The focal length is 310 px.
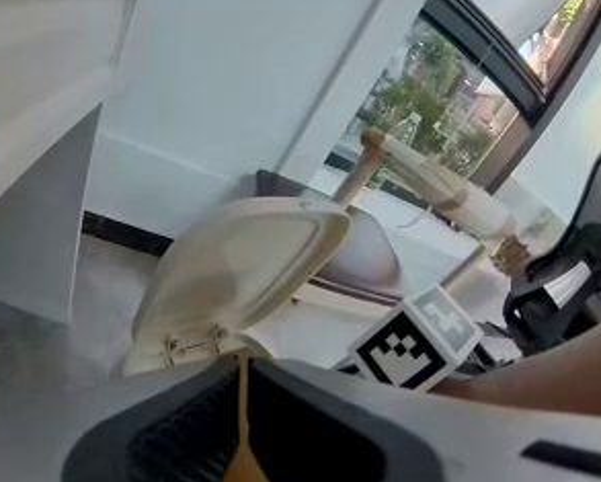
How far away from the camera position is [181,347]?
33.7cm

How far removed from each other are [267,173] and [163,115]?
0.955 ft

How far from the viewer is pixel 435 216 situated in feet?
4.65

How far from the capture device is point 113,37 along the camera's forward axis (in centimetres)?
21.5

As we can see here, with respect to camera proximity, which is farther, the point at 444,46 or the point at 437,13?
the point at 444,46

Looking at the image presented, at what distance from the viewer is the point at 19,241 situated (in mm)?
410

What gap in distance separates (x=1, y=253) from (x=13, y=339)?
0.22 metres

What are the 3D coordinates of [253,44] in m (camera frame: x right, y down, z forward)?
(-0.089, -0.419, 0.573)

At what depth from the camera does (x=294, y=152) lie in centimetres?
75.3

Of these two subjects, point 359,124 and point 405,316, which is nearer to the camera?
point 405,316

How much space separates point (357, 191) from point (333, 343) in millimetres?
850

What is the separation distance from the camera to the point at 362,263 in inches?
26.68

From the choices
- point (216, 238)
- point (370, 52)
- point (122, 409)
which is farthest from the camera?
point (370, 52)

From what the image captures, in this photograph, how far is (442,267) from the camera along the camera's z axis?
3.872 ft

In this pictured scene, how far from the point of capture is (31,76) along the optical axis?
0.380 ft

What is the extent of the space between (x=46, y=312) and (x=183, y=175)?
18.74 inches

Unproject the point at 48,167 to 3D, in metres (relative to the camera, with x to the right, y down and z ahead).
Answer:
(-0.351, -0.098, 0.336)

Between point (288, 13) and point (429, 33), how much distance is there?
0.65m

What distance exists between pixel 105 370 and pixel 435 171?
742mm

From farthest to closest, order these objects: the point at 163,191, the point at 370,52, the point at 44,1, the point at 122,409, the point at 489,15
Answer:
the point at 489,15 → the point at 163,191 → the point at 370,52 → the point at 44,1 → the point at 122,409

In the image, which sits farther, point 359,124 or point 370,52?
point 359,124

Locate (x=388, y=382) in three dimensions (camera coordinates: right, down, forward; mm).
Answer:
(68, 106, 229)

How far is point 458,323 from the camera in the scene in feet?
0.78
